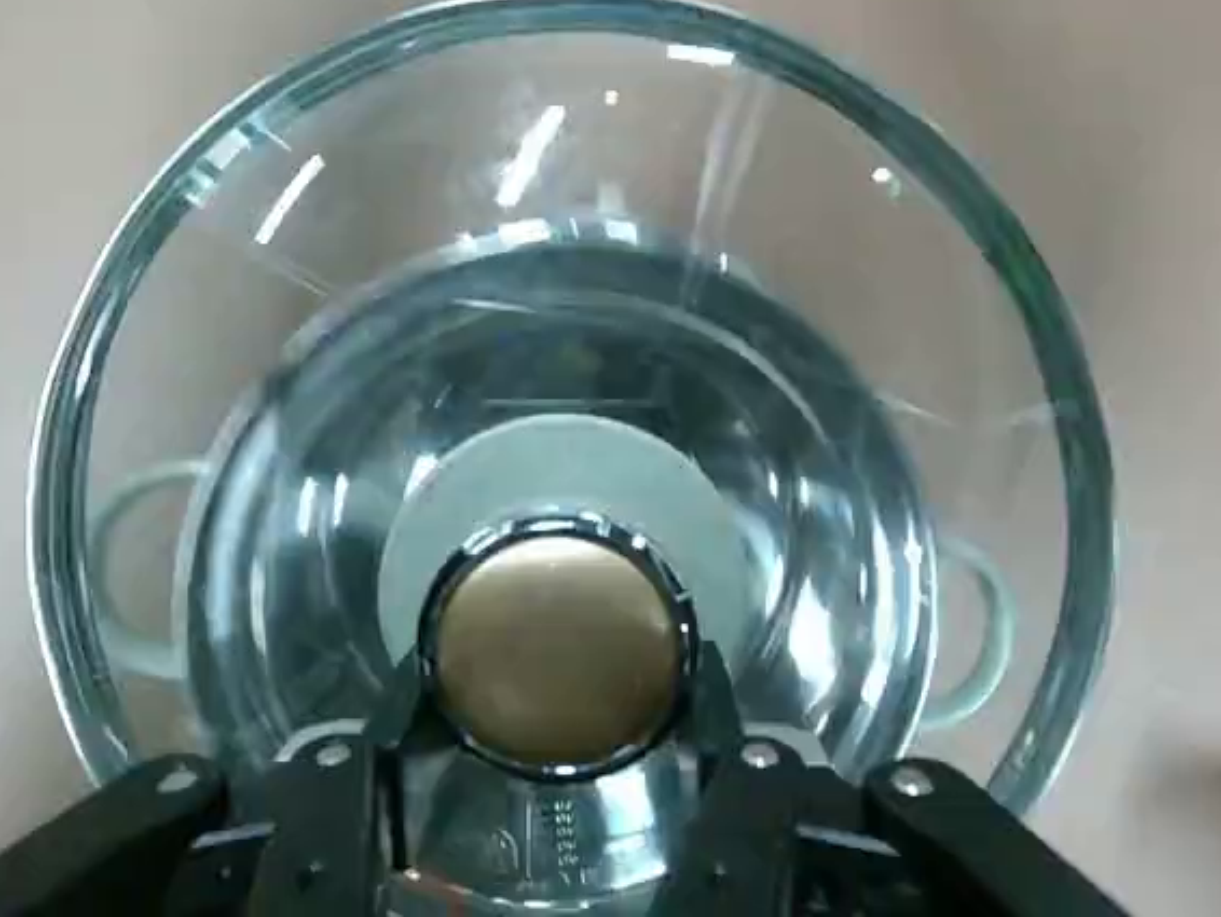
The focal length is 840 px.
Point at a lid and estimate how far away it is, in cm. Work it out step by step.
Pixel: (564, 339)
Endpoints: (30, 554), (1073, 334)
Span in pixels = √((1073 − 30)² + (554 − 334)²) = 1066 px
True span ≈ 23.6 cm
Depth = focal length × true span / span in pixels = 840 × 23.6 / 1066 = 18.6 cm
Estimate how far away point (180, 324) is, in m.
0.326
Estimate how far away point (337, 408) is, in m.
0.201
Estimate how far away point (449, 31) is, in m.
0.186
